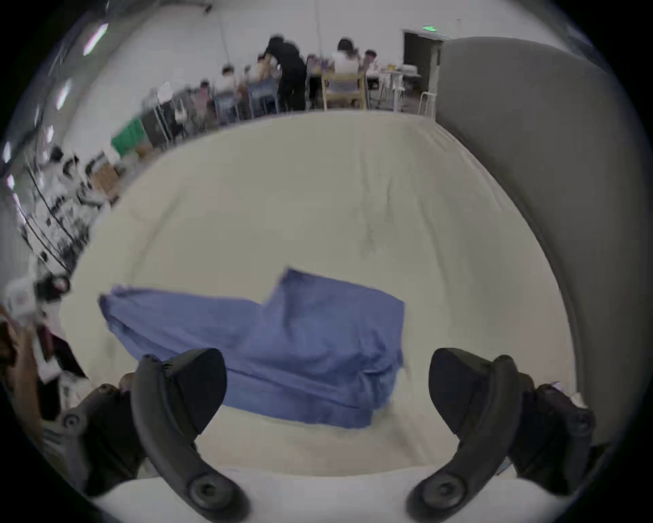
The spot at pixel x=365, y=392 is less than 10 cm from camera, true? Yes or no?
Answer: no
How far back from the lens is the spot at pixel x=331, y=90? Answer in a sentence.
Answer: The depth is 186.0 cm.
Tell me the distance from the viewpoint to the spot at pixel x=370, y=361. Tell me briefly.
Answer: Somewhere near 21.0 cm.
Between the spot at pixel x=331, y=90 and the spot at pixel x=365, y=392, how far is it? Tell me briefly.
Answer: Roughly 288.9 cm.
